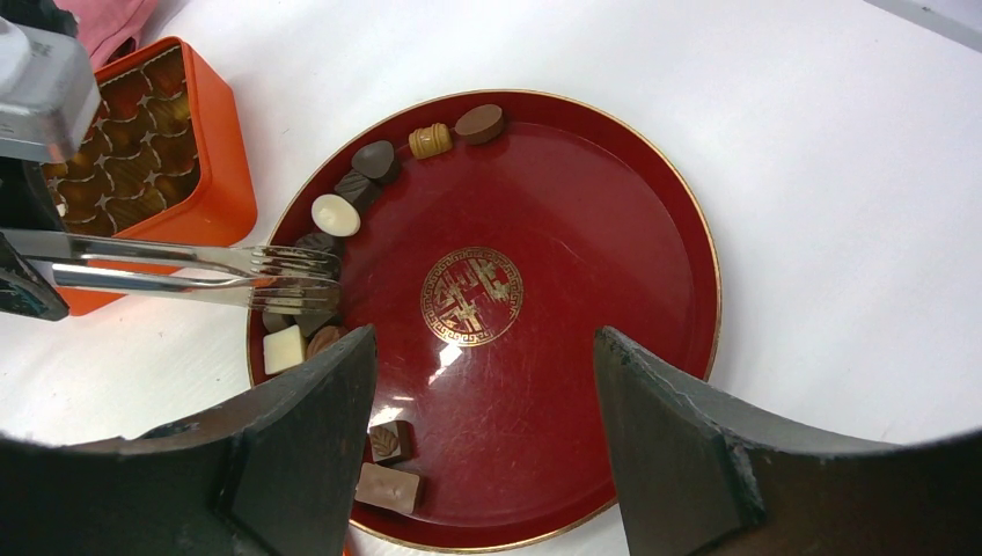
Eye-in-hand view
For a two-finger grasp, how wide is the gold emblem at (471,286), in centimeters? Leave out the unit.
6.9
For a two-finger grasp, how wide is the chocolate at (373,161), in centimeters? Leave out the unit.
3.0
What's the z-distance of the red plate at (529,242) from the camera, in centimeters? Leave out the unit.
33.7
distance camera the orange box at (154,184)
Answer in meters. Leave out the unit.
0.374
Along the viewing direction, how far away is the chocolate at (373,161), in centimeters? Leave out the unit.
36.9
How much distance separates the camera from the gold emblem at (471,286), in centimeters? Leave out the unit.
33.4
